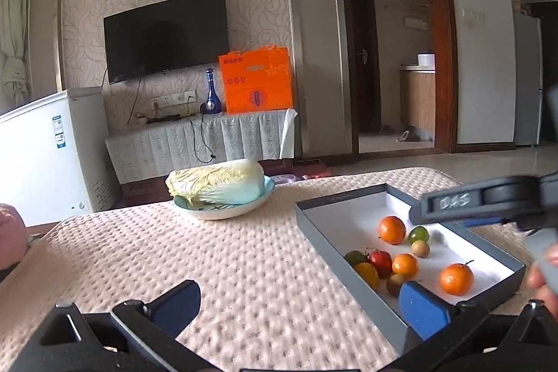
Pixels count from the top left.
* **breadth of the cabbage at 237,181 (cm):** 7.7
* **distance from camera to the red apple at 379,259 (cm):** 35.4
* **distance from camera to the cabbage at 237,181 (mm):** 565
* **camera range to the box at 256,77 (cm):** 172.2
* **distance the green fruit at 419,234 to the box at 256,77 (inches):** 63.4
